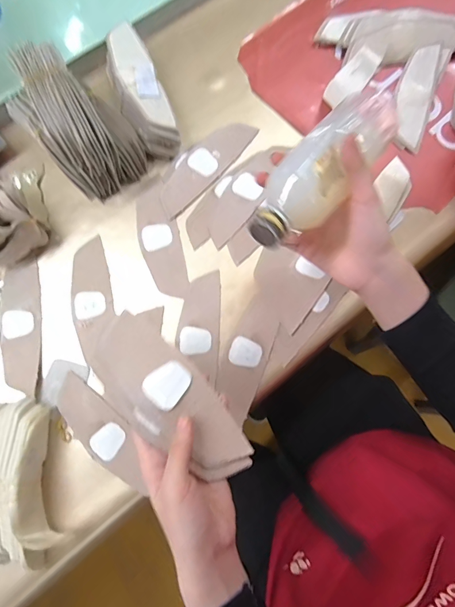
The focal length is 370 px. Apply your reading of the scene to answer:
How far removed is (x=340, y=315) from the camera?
0.443 meters

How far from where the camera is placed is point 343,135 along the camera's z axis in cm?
29.9

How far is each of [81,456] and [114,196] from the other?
0.333 m

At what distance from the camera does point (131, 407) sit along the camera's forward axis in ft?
1.026

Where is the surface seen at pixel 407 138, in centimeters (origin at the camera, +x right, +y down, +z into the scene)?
(24.9, -22.9, 50.8)

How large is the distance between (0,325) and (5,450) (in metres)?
0.153

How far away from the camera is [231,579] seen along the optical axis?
30.2 cm

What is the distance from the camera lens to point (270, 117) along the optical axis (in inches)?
20.60

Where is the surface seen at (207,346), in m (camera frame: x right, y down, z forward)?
(-0.025, 0.053, 0.451)

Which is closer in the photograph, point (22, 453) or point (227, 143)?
point (22, 453)

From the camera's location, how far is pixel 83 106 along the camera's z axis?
1.370 feet

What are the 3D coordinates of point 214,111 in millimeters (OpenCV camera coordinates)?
(-19, -276, 527)

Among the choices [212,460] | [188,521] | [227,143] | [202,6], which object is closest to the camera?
[188,521]

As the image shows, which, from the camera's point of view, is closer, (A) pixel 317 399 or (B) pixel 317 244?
(B) pixel 317 244

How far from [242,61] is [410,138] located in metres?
0.270

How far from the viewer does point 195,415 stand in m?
0.322

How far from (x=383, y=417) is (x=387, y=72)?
50.6 cm

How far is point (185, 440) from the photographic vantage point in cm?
30.0

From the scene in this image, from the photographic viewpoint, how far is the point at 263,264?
473 millimetres

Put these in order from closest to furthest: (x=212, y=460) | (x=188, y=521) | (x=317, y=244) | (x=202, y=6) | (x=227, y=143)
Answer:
(x=188, y=521) < (x=212, y=460) < (x=317, y=244) < (x=227, y=143) < (x=202, y=6)

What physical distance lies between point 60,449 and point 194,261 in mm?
278

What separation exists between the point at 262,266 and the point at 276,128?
0.207 m

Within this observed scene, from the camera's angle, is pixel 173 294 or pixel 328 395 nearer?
pixel 173 294
